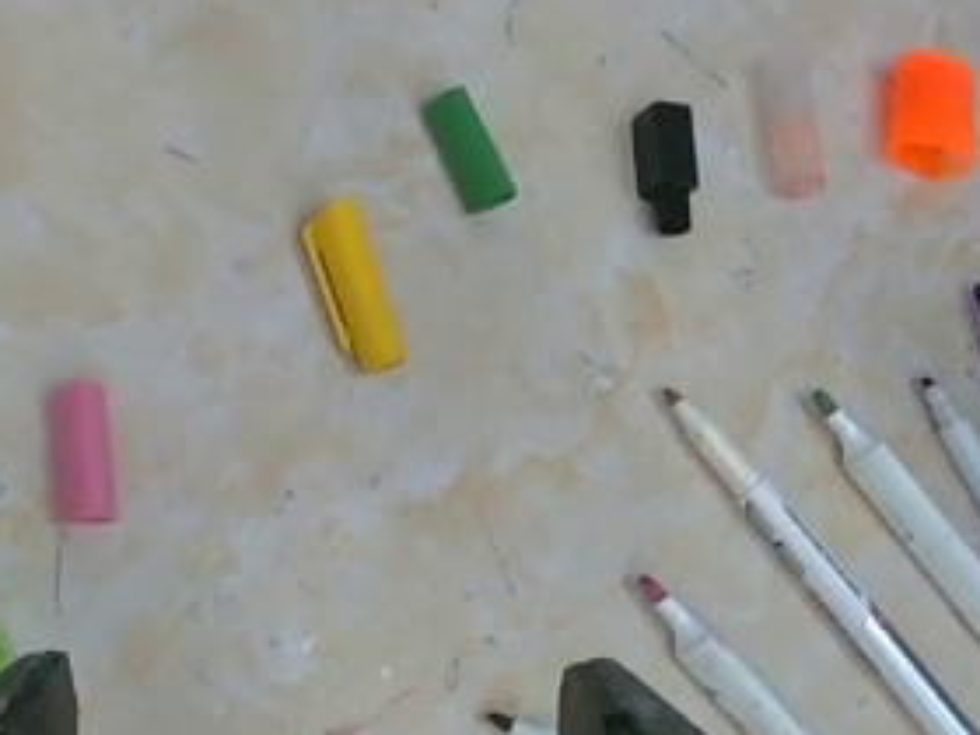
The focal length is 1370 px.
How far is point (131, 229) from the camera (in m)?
0.319
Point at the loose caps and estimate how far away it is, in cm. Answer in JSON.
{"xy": [355, 278], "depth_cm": 32.5}
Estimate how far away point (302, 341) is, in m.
0.328
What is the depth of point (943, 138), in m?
0.389
